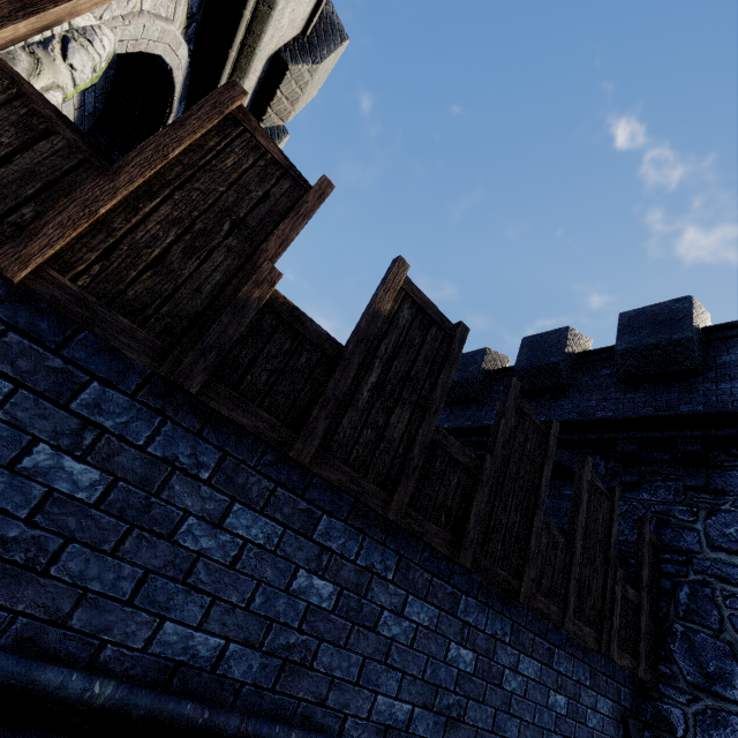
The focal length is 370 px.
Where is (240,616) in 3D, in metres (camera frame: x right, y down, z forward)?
(-0.88, 1.69, 2.52)

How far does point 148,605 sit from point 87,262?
2.08 m

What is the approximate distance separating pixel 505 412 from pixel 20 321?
424 cm

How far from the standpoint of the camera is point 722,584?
5.54 m

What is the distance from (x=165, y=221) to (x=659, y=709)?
8.46 meters

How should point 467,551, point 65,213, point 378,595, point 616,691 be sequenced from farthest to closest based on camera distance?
point 616,691
point 467,551
point 378,595
point 65,213

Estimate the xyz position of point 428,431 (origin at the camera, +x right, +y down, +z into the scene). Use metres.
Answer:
(0.56, 0.59, 3.47)

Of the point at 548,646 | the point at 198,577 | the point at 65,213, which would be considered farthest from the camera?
the point at 548,646

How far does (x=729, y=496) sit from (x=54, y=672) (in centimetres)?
866

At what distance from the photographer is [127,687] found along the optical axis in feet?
6.81

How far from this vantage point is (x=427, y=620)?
3438 mm

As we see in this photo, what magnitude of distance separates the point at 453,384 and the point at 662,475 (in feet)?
19.1

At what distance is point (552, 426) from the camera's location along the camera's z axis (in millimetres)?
4820

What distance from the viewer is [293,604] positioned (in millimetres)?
2742

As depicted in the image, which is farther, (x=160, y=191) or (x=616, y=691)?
(x=616, y=691)

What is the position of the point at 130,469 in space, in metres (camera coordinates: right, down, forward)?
(-1.48, 0.63, 2.30)

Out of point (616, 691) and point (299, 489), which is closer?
point (299, 489)

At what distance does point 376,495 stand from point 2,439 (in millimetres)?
2380

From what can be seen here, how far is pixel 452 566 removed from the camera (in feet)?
12.3

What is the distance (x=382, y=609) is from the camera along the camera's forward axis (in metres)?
3.18

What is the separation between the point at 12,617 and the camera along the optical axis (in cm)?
189

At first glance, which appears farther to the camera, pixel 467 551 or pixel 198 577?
pixel 467 551

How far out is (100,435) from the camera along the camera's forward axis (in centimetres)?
224
